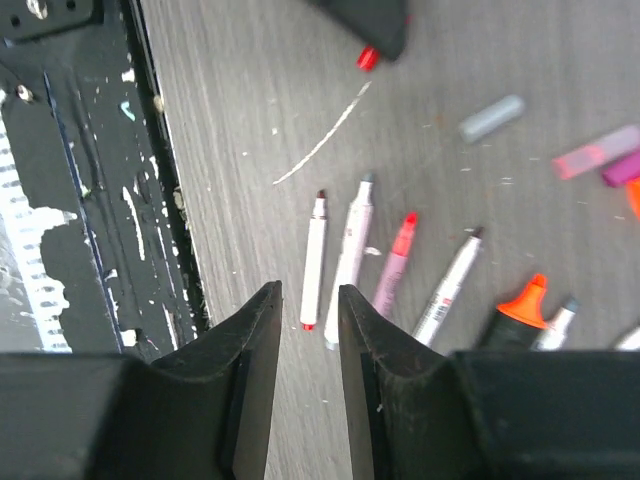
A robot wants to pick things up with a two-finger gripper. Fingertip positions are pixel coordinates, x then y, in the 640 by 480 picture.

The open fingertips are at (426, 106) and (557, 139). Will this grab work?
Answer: No

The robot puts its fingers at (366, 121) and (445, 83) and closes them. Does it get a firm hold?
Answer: No

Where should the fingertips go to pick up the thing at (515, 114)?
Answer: [[449, 139], [531, 97]]

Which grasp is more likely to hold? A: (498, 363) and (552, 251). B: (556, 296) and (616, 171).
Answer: A

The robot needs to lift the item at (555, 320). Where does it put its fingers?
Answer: [[476, 298], [580, 339]]

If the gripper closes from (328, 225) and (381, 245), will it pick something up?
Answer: No

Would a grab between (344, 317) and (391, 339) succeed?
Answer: No

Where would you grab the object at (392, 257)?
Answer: [[370, 251], [425, 269]]

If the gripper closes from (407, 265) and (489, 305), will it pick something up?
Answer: No

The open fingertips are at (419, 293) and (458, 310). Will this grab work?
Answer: Yes

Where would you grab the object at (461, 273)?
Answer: [[424, 274], [472, 296]]

